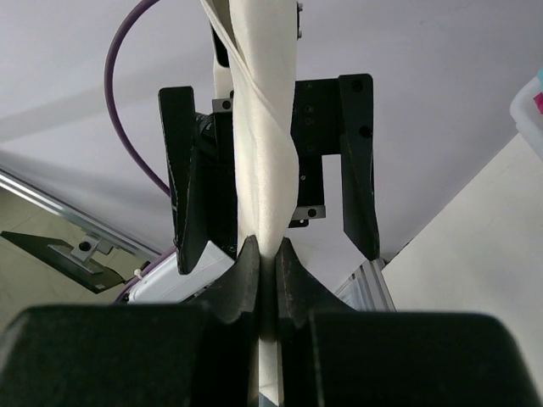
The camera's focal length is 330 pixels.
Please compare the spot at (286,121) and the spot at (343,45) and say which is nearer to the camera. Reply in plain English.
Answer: The spot at (286,121) is closest.
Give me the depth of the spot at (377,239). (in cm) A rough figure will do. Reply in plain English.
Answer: 18 cm.
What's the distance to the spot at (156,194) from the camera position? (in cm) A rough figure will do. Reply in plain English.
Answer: Estimated at 77 cm.
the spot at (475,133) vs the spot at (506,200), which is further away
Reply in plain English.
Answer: Looks like the spot at (475,133).
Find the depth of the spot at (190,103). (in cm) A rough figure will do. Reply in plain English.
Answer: It's about 20 cm away.
